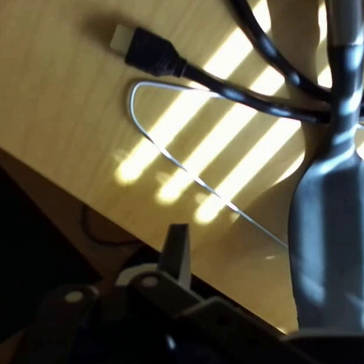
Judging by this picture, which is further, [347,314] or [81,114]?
[347,314]

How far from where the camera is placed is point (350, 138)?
0.847 feet

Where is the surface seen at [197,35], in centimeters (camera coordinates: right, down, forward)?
(0.9, -8.2, 24.1)

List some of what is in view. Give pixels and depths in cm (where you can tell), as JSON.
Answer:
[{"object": "dark spatula", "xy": [351, 229], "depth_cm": 28.1}, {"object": "black cable", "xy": [252, 98]}]

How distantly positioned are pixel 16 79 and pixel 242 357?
209 millimetres

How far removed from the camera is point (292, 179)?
0.28 m

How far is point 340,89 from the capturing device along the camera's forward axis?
23.6 centimetres

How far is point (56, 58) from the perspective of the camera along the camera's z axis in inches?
9.41

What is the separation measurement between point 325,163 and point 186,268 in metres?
0.17

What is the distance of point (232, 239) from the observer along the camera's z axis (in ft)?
0.94

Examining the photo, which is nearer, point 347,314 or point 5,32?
point 5,32

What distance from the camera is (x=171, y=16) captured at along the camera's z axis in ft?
0.78

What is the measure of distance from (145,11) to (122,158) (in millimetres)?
85

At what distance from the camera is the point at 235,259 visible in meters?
0.29

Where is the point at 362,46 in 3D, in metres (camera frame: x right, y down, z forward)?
(0.098, -0.073, 0.222)

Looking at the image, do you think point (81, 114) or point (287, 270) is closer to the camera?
point (81, 114)

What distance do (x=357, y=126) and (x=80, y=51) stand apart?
17.6cm

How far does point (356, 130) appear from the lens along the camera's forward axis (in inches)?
10.65
